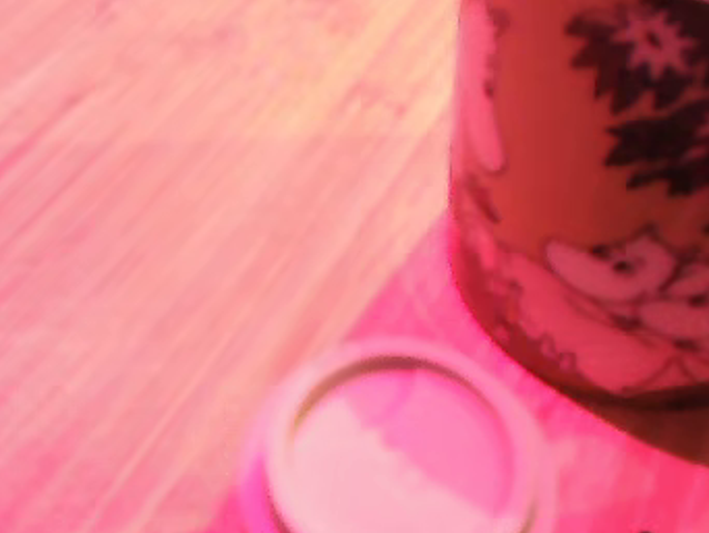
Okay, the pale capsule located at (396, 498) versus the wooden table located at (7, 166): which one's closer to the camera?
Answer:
The pale capsule is nearer the lens.
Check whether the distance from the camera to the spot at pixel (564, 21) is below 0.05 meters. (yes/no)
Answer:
No
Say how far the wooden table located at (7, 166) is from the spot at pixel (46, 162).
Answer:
They're about 0.7 centimeters apart.
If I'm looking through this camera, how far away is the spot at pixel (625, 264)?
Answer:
Approximately 12.9 centimeters.
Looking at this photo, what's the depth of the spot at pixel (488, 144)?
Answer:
The spot at pixel (488, 144) sits about 13.6 centimeters away.
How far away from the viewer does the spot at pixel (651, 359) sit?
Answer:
Maybe 14.3 centimeters.
